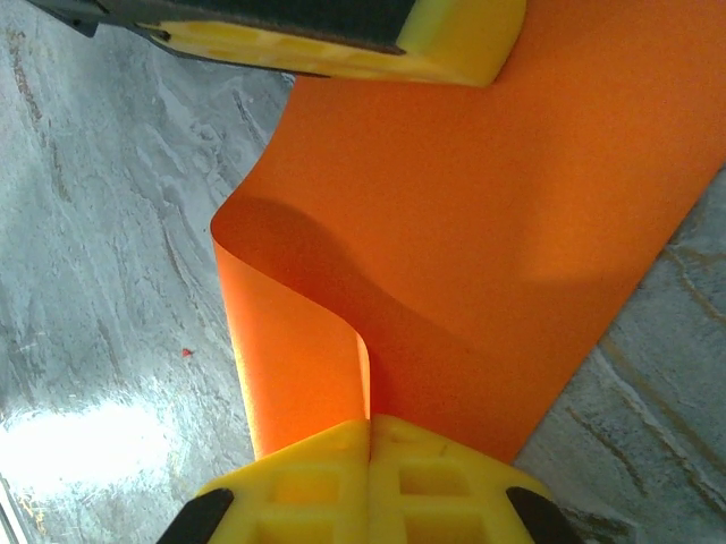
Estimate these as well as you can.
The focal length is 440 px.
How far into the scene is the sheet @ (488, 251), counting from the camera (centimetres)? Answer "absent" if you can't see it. 8.9
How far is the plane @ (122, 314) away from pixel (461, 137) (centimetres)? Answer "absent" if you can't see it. absent
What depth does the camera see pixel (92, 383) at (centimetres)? 18.7
